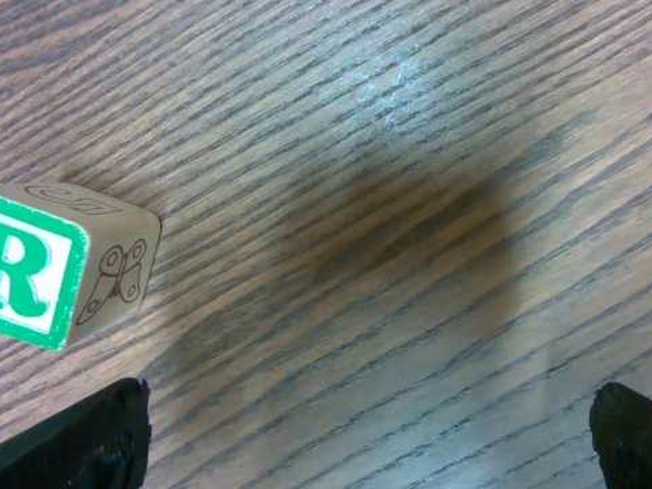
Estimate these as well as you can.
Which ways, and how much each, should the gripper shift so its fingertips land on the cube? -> left: 2.7 in, then up: 1.3 in, then forward: 0.5 in
